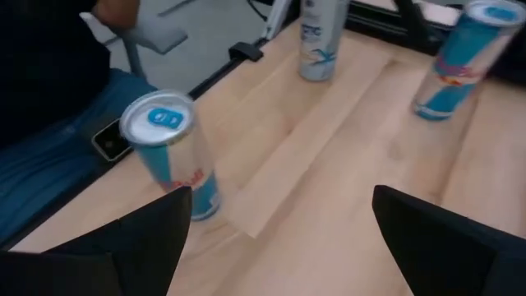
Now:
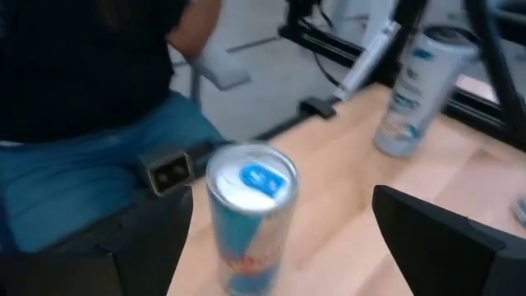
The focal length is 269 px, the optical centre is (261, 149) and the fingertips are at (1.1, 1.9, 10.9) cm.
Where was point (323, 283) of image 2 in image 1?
[261, 194]
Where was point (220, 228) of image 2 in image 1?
[145, 162]
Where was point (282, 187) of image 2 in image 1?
[183, 119]
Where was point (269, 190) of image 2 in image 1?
[171, 124]
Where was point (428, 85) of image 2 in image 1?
[324, 8]
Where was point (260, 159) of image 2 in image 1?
[160, 102]
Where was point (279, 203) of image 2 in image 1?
[179, 131]
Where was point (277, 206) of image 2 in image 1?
[177, 134]
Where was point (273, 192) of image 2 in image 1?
[176, 125]
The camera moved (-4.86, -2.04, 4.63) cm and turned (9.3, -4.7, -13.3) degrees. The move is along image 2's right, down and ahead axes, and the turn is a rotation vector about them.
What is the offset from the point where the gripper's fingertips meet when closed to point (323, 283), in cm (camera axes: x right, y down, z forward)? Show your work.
In image 1: (261, 194)
Lens distortion: small
Without the rotation = (261, 194) rotated by (-9.3, 4.7, 13.3) degrees = (267, 242)
Parallax in x = 267 - 323 = -56 px
Pixels from centre = 267 - 261 = 6 px
Depth = (focal length * move right - pixels from centre * move ahead) / parallax = (269 * (-4.86) - 6 * 4.63) / (-56) = (-1307.34 - 27.78) / (-56) = -1335.12 / (-56) = 23.8 cm
Right of the camera = (x - centre x) * depth / focal length = (323 - 261) * 23.8 / 269 = 5.5 cm
Down from the camera = (y - centre y) * depth / focal length = (283 - 149) * 23.8 / 269 = 11.9 cm
From the fingertips = (right, down, depth) - fingertips = (5.5, 11.9, 23.8) - (1.1, 1.9, 10.9) = (4.4, 10.0, 12.9) cm
Between the fingers? no
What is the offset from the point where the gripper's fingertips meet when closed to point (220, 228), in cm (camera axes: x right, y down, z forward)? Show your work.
In image 1: (145, 162)
Lens distortion: small
Without the rotation = (145, 162) rotated by (-9.3, 4.7, 13.3) degrees = (164, 181)
Parallax in x = 164 - 220 = -56 px
Pixels from centre = 164 - 261 = -97 px
Depth = (focal length * move right - pixels from centre * move ahead) / parallax = (269 * (-4.86) - (-97) * 4.63) / (-56) = (-1307.34 - (-449.11)) / (-56) = -858.23 / (-56) = 15.3 cm
Right of the camera = (x - centre x) * depth / focal length = (220 - 261) * 15.3 / 269 = -2.3 cm
Down from the camera = (y - centre y) * depth / focal length = (228 - 149) * 15.3 / 269 = 4.5 cm
From the fingertips = (right, down, depth) - fingertips = (-2.3, 4.5, 15.3) - (1.1, 1.9, 10.9) = (-3.4, 2.6, 4.4) cm
Between the fingers? no
